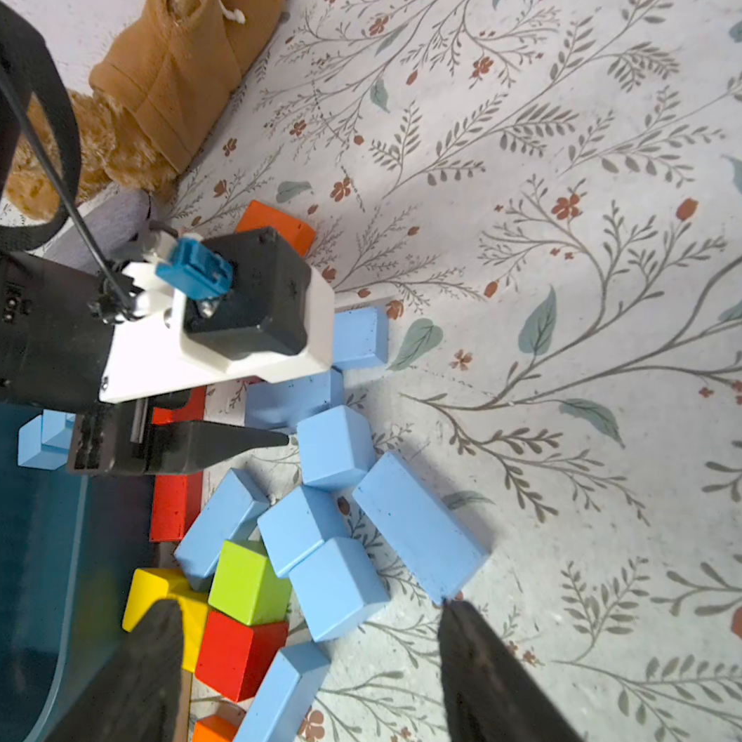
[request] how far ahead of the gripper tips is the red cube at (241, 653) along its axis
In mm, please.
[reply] 79
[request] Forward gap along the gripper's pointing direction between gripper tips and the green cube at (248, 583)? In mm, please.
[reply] 100
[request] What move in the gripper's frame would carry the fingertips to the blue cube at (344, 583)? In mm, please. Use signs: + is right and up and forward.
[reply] 13, -86, 82
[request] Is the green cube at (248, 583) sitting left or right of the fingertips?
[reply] left
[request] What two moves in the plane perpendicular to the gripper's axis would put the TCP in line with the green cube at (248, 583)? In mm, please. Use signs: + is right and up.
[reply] -33, -108
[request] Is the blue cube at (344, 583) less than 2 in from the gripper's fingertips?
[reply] no
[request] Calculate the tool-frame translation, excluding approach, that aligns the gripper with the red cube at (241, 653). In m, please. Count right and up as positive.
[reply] -0.035, -0.127
